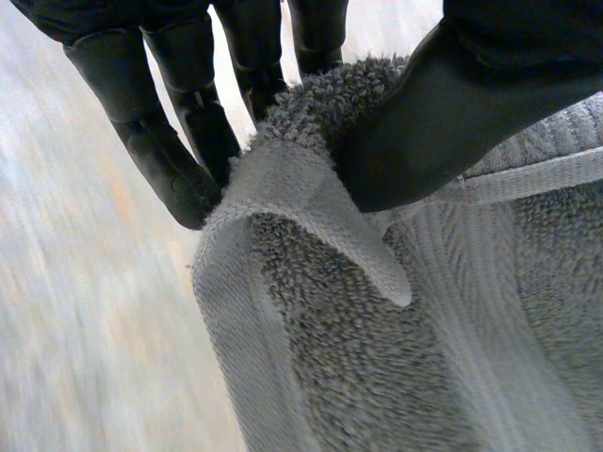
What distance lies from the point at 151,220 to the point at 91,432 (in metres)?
0.258

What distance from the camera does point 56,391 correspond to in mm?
429

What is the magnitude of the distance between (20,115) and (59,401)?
14.10 inches

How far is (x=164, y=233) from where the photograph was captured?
478 millimetres

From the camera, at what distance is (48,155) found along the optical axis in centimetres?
46.8

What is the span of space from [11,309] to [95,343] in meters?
0.106

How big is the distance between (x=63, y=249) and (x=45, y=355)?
0.127 metres

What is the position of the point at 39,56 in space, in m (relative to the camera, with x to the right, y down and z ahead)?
(-0.346, -0.228, 0.482)

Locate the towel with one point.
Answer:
(377, 358)

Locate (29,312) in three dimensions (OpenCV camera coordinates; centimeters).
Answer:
(-32.7, 10.0, 44.0)

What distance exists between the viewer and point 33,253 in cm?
45.0

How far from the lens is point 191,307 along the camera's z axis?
0.467 m

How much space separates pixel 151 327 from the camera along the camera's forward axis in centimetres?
45.6

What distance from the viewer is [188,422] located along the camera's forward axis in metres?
0.440

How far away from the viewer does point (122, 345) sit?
44.7cm
